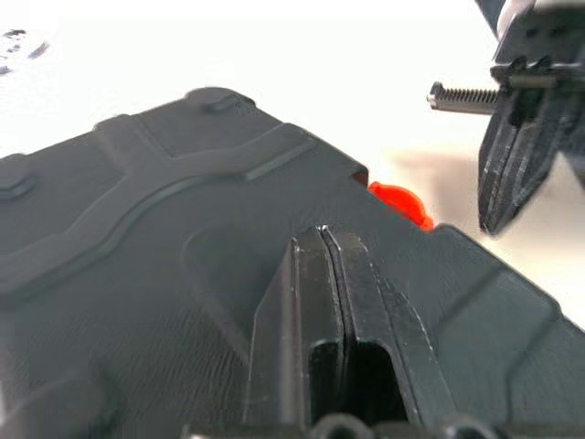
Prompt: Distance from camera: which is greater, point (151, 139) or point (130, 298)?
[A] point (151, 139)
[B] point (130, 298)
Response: A

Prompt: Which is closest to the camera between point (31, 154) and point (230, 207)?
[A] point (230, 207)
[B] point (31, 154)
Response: A

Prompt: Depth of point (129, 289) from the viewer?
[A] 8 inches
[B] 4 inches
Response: B

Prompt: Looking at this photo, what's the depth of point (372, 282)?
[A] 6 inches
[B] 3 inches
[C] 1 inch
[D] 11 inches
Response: B

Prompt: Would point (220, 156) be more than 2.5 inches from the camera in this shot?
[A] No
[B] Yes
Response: B

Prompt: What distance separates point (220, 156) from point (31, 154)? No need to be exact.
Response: 4 inches

